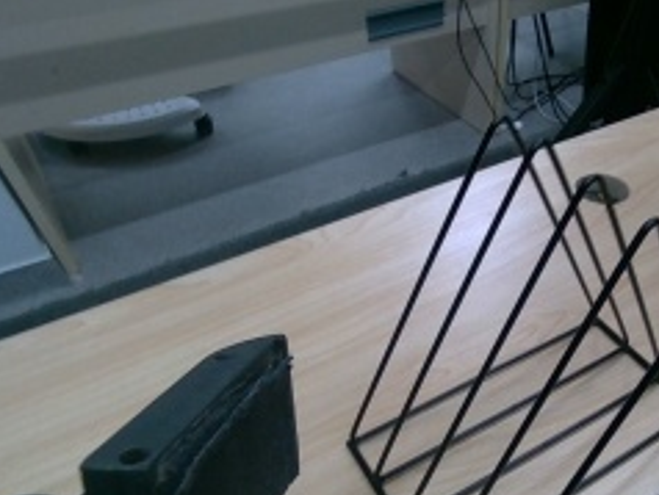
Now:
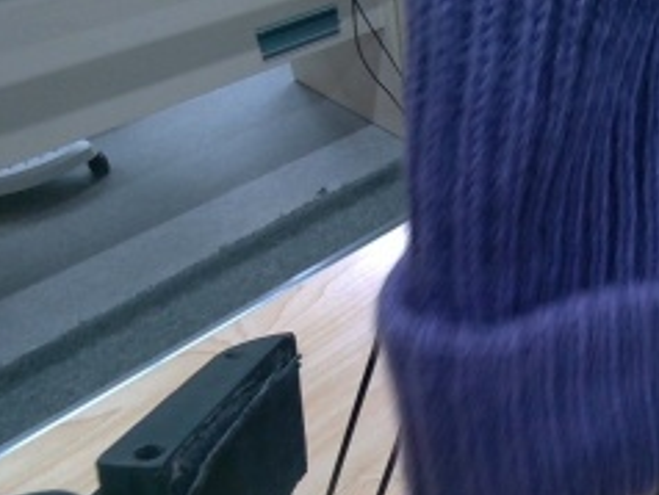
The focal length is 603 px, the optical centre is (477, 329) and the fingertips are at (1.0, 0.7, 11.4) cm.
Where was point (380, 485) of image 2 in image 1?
[417, 381]
